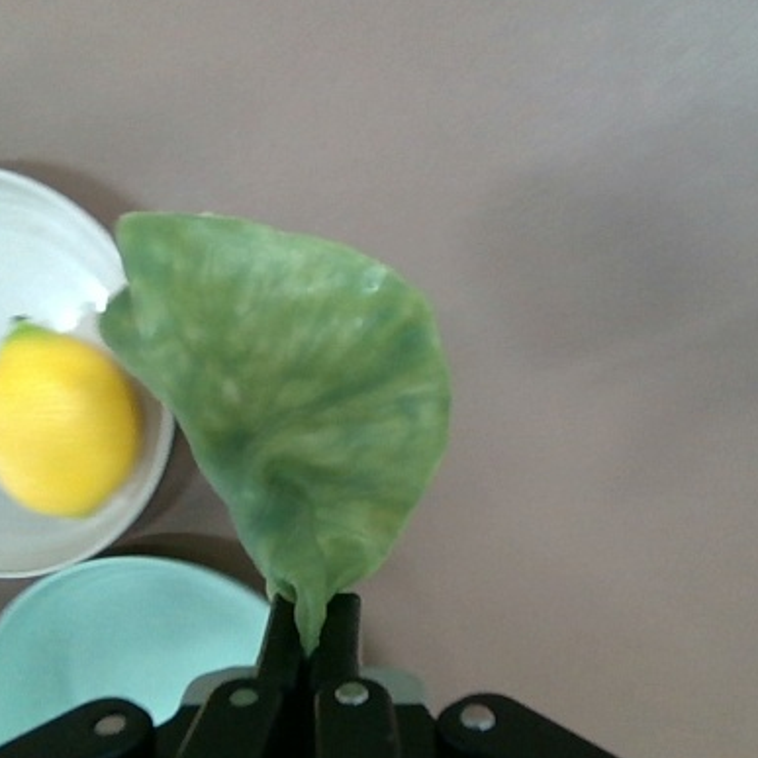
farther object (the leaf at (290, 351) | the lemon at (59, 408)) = the lemon
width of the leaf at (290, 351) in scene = 6.0 centimetres
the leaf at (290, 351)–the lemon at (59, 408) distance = 18.4 centimetres
